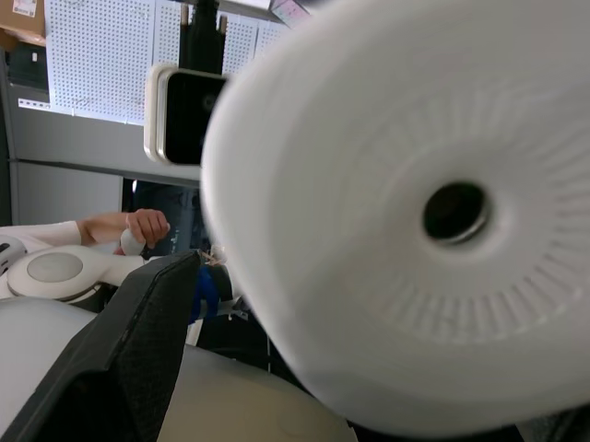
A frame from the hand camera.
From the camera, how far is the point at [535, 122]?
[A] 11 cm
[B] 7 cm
B
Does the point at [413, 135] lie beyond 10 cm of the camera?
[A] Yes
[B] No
B
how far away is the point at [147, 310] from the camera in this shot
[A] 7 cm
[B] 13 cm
A
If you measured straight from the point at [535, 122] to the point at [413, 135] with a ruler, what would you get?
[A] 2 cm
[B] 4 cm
A
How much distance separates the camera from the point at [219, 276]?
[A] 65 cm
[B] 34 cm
B
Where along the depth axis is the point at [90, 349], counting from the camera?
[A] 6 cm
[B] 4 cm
A
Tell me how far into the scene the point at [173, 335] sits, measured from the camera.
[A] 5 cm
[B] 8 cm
B
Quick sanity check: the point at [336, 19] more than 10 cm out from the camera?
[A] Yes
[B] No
B
